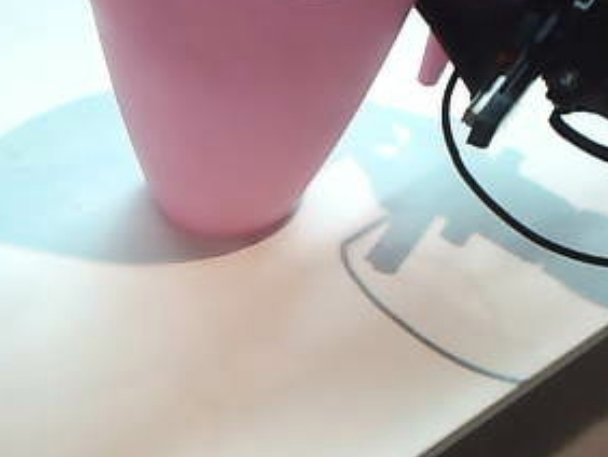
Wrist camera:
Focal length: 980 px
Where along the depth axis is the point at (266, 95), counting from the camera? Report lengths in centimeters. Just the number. 42.1
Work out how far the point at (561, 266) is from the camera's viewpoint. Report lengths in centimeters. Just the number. 56.9
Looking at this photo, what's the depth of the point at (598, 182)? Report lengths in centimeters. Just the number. 62.0
